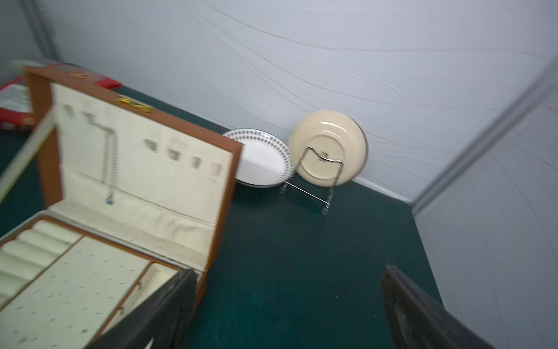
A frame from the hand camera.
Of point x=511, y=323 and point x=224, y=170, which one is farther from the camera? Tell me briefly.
Looks like point x=511, y=323.

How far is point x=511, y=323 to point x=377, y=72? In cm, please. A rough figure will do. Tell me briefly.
About 52cm.

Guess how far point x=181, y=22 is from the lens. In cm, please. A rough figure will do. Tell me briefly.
Around 51cm.

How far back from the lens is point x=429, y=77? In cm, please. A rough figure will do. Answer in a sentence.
I'd say 45cm.

